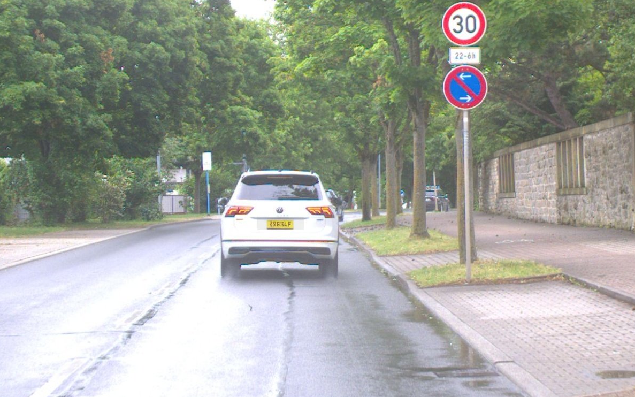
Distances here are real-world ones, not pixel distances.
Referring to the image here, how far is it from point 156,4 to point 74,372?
4944cm

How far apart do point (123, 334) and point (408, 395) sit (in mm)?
5196

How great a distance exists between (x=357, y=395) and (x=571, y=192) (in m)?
36.8

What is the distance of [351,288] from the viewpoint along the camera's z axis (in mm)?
24698

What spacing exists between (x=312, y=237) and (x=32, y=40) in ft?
82.1

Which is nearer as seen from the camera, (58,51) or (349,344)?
(349,344)

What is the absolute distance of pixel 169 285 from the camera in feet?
83.0

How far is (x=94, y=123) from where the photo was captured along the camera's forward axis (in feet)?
172

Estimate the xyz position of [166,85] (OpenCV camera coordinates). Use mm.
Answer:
(-5221, -3859, 63228)

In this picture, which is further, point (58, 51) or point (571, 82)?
point (571, 82)

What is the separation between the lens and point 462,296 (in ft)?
73.8

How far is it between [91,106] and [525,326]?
115 ft

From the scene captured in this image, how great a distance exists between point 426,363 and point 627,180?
25.9 metres

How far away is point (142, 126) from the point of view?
64450 millimetres

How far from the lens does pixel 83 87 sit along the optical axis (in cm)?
5169

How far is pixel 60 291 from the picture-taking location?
77.9ft

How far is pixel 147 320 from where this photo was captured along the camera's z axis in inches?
760

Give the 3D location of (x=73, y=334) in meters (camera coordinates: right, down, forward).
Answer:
(-2.34, 1.30, 17.57)

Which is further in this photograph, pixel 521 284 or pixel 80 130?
pixel 80 130

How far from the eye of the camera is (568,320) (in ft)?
59.9

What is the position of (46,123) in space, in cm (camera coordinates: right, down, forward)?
(-789, -216, 5338)

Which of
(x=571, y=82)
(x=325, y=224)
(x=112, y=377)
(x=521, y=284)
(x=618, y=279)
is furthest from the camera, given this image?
(x=571, y=82)

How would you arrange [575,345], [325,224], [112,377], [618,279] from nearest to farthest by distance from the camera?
[112,377] < [575,345] < [618,279] < [325,224]
